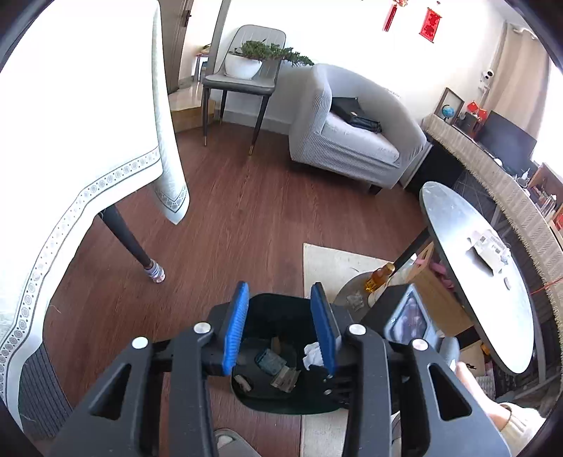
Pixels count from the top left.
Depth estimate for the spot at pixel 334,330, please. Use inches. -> 3.2 in.
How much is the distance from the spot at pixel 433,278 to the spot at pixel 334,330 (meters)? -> 0.378 m.
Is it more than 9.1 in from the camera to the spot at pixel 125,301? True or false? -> True.
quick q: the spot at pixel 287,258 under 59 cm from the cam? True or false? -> False.
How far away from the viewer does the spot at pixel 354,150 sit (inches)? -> 40.2 in.
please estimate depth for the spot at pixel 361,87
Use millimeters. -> 1171 mm.
